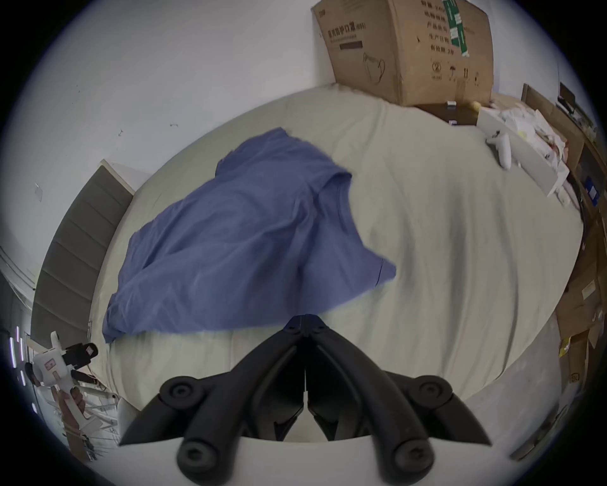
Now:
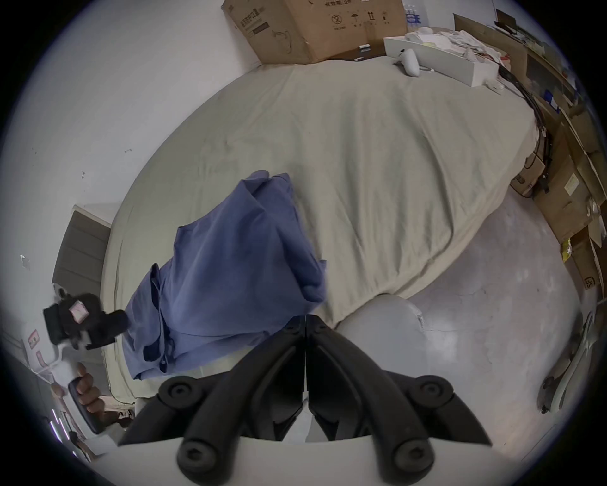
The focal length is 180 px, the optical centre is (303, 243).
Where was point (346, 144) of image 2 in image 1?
[455, 256]
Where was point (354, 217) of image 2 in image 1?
[446, 352]
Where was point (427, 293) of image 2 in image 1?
hidden
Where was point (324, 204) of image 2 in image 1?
[425, 330]
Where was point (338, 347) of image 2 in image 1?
on the gripper
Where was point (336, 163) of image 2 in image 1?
[444, 280]
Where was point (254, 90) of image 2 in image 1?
[334, 115]
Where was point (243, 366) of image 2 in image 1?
on the gripper
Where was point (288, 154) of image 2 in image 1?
[392, 241]
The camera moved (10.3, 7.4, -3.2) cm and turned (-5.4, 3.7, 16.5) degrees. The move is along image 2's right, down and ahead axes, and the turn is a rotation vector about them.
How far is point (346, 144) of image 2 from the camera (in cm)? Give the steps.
In image 1: (455, 256)
Lens distortion: too large to triangulate
Depth: about 19.6 cm
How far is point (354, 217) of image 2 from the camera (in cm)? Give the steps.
In image 1: (446, 352)
Lens distortion: too large to triangulate
Depth: about 16.2 cm
